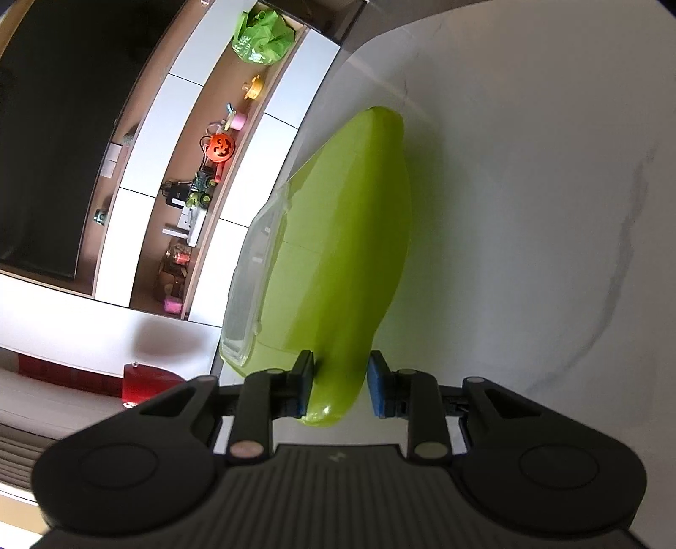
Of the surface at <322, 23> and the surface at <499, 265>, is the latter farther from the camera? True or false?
False.
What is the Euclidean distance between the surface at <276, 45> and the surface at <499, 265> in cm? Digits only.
163.8
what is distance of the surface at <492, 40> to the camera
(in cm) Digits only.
17.4
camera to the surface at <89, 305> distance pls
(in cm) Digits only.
120.1
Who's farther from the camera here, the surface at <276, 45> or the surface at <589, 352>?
surface at <276, 45>
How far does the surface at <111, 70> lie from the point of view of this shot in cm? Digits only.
92.8
